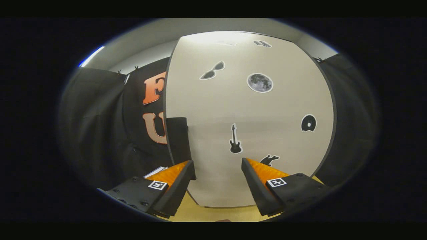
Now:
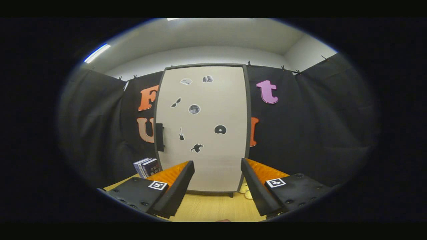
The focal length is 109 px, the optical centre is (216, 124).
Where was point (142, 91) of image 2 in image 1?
[146, 81]
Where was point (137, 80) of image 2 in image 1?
[140, 71]
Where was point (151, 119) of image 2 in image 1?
[161, 113]
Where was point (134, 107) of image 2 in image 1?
[138, 101]
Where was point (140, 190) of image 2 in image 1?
on the gripper
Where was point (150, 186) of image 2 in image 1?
on the gripper
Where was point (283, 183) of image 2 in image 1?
on the gripper
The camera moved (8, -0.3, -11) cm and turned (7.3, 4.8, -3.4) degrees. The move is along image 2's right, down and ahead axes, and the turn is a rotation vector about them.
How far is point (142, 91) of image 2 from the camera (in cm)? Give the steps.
Match in image 1: (146, 81)
Lens distortion: too large to triangulate
Depth by eye: about 94.6 cm
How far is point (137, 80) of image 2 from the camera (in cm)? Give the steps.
Match in image 1: (140, 71)
Lens distortion: too large to triangulate
Depth by eye: about 98.3 cm
